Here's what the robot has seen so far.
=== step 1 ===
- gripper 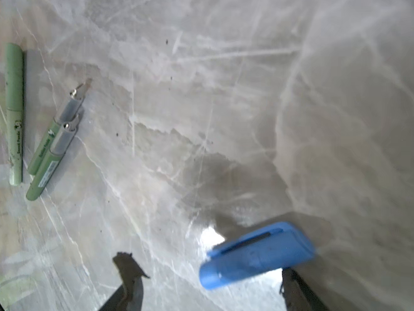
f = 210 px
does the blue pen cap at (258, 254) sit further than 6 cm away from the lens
Yes.
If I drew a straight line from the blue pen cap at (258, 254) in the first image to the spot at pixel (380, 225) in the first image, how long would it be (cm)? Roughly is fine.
5 cm.
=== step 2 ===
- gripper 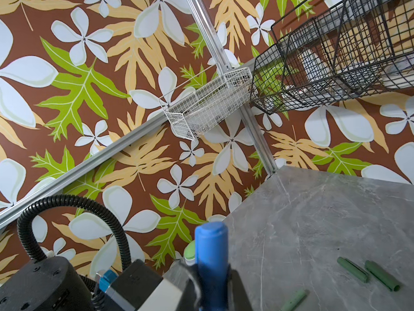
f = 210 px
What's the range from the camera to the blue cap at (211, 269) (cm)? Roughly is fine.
8 cm.
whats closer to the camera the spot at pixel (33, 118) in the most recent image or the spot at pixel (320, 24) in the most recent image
The spot at pixel (320, 24) in the most recent image.
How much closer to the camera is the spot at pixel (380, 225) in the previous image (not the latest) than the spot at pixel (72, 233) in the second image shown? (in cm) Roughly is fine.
55 cm.
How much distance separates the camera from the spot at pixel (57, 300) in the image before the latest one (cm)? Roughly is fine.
23 cm.
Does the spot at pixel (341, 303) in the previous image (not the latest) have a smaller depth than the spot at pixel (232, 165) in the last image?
Yes.
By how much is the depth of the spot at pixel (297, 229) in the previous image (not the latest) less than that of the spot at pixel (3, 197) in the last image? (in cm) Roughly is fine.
47 cm.
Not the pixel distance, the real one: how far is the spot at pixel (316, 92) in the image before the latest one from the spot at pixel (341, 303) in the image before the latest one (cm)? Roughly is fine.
8 cm.
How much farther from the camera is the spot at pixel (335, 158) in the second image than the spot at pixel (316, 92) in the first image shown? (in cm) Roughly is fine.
54 cm.
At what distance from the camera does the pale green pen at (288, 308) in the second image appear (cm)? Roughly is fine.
39 cm.
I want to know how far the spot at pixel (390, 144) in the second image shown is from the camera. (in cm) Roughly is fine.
47 cm.
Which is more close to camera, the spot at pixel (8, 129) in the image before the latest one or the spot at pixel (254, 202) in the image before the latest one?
The spot at pixel (254, 202) in the image before the latest one.
